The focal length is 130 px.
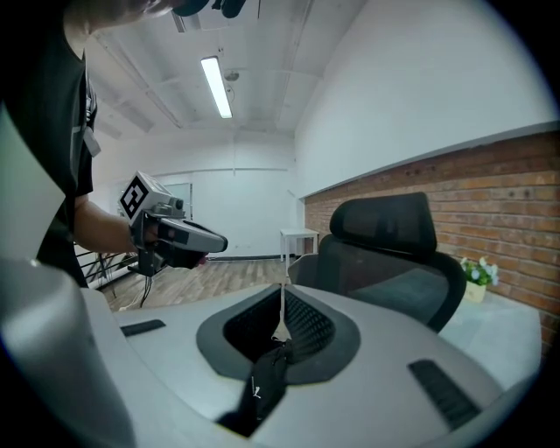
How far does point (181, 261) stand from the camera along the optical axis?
190 millimetres

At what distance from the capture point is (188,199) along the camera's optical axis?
264.7cm

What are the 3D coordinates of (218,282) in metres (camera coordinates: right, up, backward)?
(-1.005, -0.978, -1.890)

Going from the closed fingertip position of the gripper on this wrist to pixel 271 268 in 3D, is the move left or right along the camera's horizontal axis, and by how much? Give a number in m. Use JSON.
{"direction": "left", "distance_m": 0.181}

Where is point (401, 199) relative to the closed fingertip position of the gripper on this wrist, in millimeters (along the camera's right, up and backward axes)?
(321, 108, -169)

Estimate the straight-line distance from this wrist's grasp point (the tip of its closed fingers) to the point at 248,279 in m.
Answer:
2.203

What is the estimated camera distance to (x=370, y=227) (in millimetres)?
359

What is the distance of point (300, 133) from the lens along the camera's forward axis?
2.391m

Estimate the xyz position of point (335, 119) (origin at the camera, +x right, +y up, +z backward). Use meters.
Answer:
(0.603, 1.131, -1.202)

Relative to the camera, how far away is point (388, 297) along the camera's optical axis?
0.907ft

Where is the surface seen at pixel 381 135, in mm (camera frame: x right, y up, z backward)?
(699, 597, -693)

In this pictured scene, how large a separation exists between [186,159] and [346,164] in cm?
329.6

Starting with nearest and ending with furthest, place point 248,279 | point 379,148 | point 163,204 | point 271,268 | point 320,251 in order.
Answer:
point 163,204 → point 320,251 → point 379,148 → point 248,279 → point 271,268

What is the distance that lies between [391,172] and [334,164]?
26.39 inches

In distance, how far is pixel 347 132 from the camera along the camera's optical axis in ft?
3.456

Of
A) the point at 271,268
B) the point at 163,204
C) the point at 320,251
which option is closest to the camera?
the point at 163,204

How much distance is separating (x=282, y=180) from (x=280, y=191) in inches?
9.51

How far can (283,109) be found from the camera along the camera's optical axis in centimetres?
207.1

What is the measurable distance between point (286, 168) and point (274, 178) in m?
0.373

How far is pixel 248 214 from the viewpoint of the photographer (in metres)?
2.839

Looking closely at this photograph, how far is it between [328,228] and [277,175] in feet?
5.588

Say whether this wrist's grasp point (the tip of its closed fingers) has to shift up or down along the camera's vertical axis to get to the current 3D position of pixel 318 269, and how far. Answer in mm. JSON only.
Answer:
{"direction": "down", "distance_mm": 163}

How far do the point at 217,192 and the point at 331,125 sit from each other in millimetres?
2493

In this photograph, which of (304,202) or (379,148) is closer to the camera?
(379,148)

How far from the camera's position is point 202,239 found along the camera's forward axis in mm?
176

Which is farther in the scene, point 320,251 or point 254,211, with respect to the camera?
point 254,211

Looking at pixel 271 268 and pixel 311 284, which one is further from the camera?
pixel 271 268
